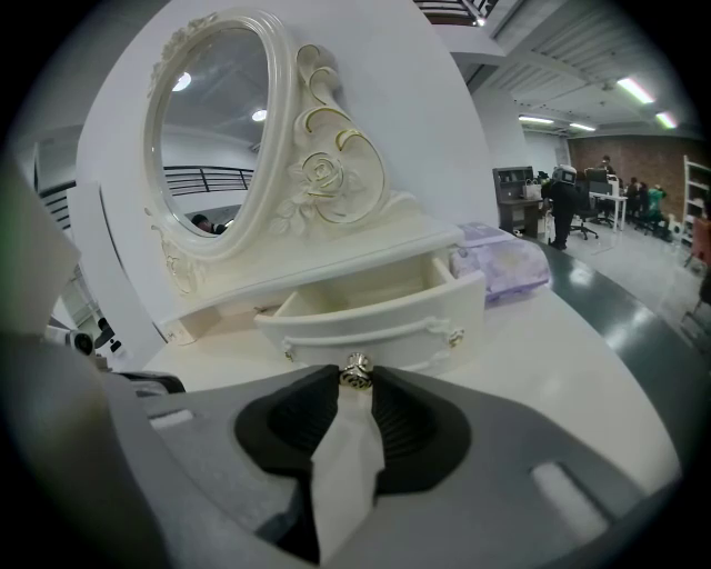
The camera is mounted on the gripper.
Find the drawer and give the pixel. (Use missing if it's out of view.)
(383, 317)

